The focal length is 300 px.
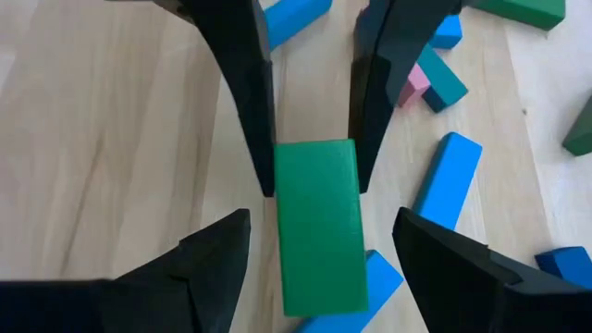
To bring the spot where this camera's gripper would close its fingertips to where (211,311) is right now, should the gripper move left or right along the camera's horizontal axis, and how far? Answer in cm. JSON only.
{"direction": "left", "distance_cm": 3.0}

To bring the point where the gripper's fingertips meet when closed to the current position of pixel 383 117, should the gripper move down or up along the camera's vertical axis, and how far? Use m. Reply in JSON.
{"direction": "up", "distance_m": 0.037}

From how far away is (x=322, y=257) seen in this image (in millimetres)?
104

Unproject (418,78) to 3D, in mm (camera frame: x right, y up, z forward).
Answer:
(84, 62, 205)

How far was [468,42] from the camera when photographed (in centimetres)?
25.0

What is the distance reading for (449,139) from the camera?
205 millimetres

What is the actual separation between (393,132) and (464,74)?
85 mm

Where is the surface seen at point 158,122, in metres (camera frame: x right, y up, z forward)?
(-0.094, 0.031, 0.202)

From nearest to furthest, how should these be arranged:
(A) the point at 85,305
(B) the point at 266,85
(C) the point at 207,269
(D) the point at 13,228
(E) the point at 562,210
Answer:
(A) the point at 85,305 < (C) the point at 207,269 < (B) the point at 266,85 < (D) the point at 13,228 < (E) the point at 562,210

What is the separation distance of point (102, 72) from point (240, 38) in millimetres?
170

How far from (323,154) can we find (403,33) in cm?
4.7

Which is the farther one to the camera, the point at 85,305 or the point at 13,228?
the point at 13,228

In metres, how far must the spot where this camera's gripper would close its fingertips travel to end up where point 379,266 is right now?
0.08

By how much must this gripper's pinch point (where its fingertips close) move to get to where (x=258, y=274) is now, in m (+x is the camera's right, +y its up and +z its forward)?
(-0.033, -0.045, 0.070)

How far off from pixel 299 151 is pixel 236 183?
9.7cm

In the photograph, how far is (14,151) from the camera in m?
0.19

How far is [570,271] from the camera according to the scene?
0.18 m

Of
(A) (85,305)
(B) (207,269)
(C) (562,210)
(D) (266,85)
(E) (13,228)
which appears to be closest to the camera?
(A) (85,305)

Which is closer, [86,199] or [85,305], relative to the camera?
[85,305]

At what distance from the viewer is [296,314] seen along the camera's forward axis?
103 mm

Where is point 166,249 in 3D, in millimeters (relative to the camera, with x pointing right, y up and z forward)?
(-78, -48, 178)

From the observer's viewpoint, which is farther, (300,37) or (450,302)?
(300,37)

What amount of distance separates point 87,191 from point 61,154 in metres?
0.03

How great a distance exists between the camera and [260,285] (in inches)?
6.98

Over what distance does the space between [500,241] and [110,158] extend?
26.4 centimetres

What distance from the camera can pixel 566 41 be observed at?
261mm

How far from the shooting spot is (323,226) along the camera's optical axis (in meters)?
0.10
